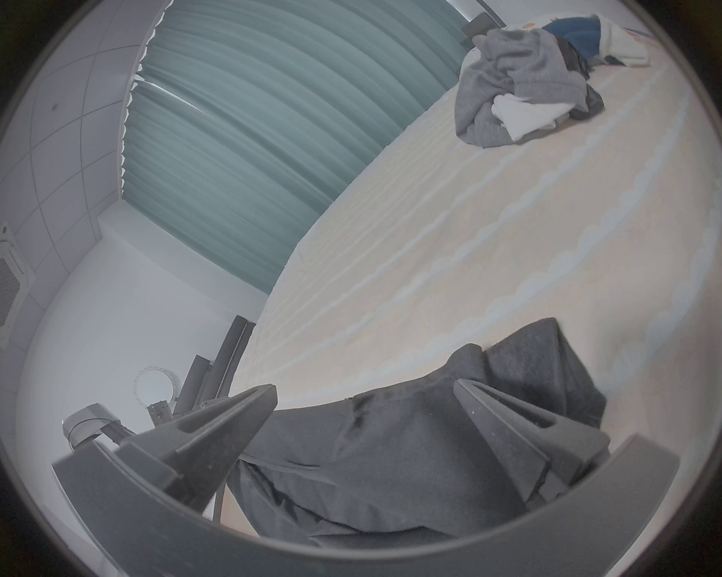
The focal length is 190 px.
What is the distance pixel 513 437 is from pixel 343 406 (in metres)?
0.17

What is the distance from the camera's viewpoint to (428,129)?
0.53m

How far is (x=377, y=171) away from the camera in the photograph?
720mm

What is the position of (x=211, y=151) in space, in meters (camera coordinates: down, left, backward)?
(-1.156, 1.249, -1.168)

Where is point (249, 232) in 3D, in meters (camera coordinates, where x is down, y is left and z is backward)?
(-0.577, 1.140, -1.791)

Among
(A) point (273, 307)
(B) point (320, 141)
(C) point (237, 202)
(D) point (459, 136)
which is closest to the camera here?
(D) point (459, 136)

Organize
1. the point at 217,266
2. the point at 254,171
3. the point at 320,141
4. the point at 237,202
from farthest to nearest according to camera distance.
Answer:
the point at 217,266, the point at 237,202, the point at 254,171, the point at 320,141

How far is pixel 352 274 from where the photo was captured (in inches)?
14.18

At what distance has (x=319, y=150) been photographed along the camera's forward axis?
4.010 feet

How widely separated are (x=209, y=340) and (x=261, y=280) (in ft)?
3.21

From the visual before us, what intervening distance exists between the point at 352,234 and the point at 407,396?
41.8cm

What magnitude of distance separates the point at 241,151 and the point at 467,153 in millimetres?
1705

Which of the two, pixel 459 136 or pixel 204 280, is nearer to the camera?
pixel 459 136

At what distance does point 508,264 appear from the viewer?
0.13 m

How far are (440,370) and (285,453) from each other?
0.790ft

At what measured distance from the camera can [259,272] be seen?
2.21 meters

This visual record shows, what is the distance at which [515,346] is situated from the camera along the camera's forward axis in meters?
0.10

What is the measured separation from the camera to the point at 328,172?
1346mm

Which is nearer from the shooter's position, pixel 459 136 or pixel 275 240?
pixel 459 136

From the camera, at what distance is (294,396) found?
286 mm

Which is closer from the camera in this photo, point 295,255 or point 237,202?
point 295,255

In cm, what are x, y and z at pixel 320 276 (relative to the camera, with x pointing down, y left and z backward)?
(-3.2, 10.5, -50.6)

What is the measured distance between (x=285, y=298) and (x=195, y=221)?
6.283ft
